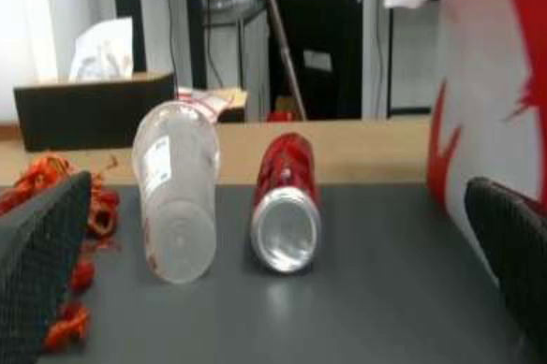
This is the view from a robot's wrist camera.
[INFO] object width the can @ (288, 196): 54 millimeters.
